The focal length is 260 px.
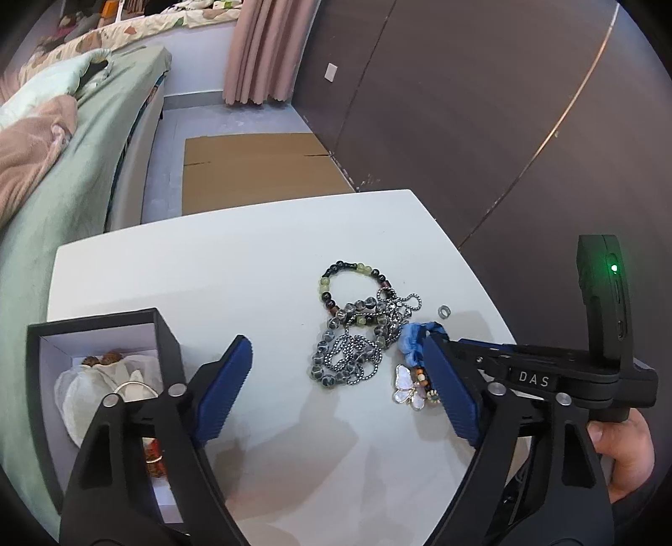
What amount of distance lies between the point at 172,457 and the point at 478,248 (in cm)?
72.8

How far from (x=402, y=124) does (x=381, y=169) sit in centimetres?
19.3

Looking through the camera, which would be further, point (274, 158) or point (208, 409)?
point (274, 158)

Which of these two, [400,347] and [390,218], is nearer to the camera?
[400,347]

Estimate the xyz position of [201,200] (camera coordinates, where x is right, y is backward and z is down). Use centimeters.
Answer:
(-47.5, -80.4, -24.5)

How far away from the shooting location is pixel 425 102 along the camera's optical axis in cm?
64.3

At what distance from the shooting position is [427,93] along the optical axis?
0.627 metres

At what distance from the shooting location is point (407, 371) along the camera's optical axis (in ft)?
0.625

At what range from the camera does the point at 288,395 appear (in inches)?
6.27

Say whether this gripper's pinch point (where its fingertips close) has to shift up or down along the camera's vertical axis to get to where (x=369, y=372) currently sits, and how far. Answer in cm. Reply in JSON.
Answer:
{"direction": "down", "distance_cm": 4.4}

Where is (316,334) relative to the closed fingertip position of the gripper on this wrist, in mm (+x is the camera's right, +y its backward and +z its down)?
(-15, -61, 15)

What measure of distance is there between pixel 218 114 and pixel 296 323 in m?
1.523

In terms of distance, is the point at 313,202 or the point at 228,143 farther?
the point at 228,143

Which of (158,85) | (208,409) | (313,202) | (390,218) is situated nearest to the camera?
(208,409)

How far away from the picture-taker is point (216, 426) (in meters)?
0.068

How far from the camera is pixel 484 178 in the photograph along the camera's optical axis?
0.558 metres

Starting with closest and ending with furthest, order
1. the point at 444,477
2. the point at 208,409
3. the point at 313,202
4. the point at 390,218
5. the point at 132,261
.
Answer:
the point at 208,409 < the point at 444,477 < the point at 132,261 < the point at 313,202 < the point at 390,218

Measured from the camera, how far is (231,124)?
1150 mm

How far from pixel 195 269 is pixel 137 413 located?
149 millimetres

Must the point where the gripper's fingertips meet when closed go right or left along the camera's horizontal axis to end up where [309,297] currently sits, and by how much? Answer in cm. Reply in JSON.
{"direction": "left", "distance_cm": 2.1}

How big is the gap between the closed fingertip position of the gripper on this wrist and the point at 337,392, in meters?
0.067

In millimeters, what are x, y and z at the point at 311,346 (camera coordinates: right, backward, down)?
(-18, -185, 57)

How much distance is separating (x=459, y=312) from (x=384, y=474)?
0.175 m

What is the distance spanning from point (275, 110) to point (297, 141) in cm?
42.7

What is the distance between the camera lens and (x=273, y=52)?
3.322ft

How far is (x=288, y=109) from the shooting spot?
1.413 metres

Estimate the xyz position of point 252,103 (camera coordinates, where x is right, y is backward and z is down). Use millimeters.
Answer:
(-543, -1361, -1075)
